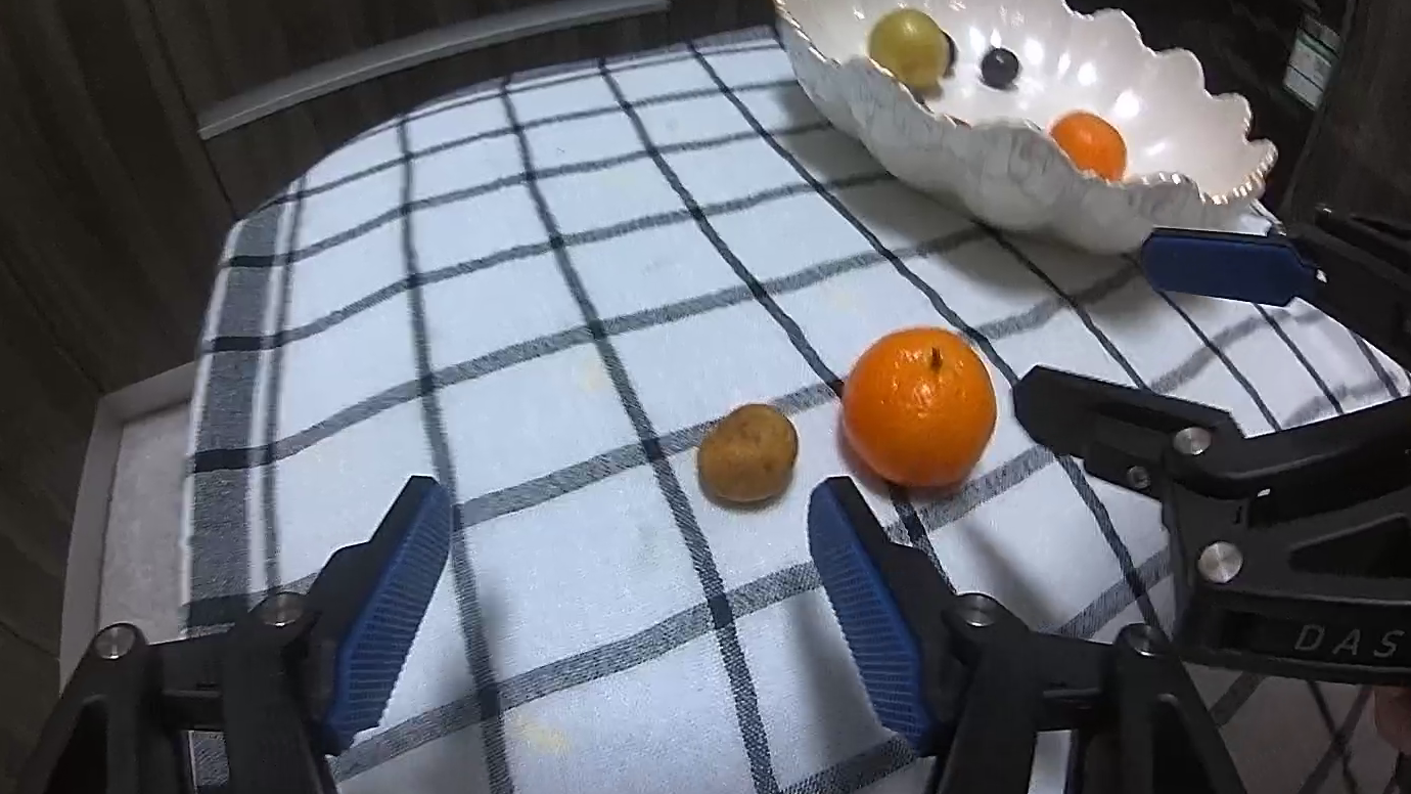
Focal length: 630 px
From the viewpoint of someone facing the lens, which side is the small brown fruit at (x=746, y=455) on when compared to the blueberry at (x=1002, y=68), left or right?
Right.
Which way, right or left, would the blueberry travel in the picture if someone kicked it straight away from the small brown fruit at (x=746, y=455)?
Right.
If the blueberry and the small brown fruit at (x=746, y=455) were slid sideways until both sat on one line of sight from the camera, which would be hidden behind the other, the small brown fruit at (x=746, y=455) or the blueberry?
The blueberry.
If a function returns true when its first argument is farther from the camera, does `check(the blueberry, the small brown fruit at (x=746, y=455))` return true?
Yes.
